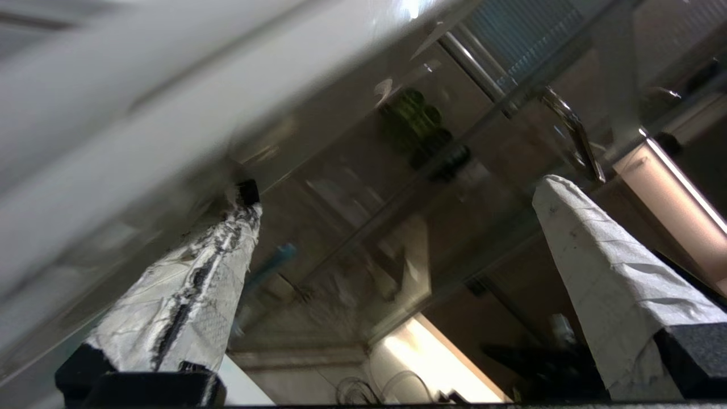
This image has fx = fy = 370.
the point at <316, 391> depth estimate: 41.8 inches
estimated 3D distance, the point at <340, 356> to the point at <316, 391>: 6.4 inches
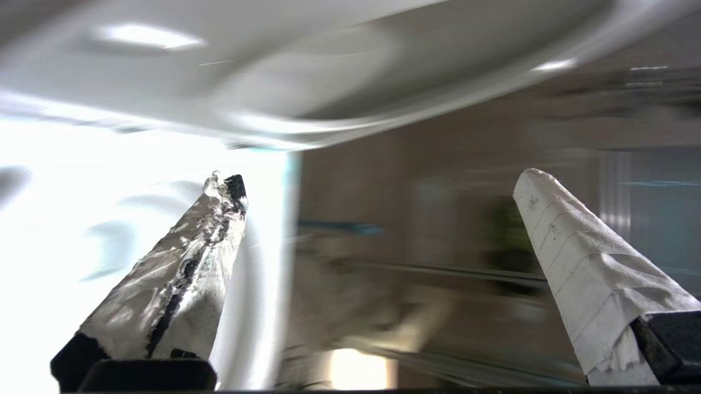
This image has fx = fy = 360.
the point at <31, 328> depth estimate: 12.1 inches
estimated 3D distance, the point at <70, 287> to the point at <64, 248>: 1.5 inches
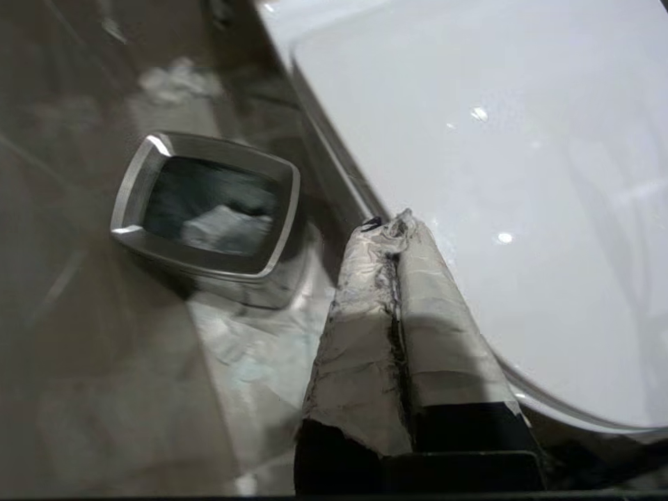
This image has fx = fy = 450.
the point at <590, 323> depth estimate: 16.0 inches
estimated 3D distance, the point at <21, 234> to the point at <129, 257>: 9.1 inches
